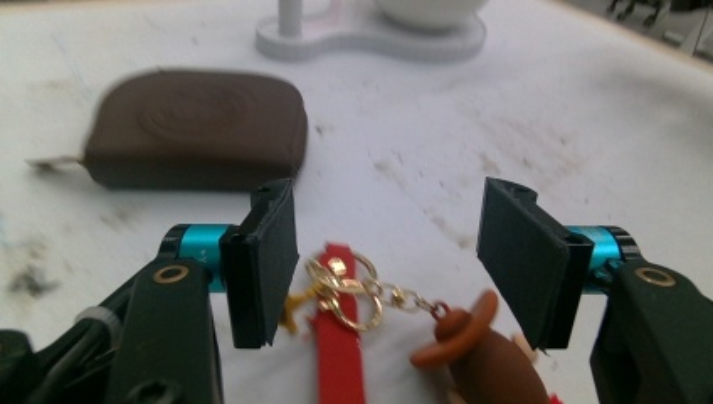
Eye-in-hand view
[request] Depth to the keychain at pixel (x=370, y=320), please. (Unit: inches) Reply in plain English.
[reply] The camera is 6.2 in from the keychain at pixel (x=370, y=320).
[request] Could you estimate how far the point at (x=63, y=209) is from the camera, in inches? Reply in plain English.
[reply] It's roughly 6.9 in from the lens.
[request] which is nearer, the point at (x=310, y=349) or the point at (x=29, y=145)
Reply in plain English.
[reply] The point at (x=310, y=349), by the look of it.
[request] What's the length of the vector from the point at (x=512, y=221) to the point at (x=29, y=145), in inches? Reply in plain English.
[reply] That's roughly 9.8 in.
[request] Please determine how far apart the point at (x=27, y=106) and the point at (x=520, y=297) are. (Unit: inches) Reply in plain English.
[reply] About 11.3 in.
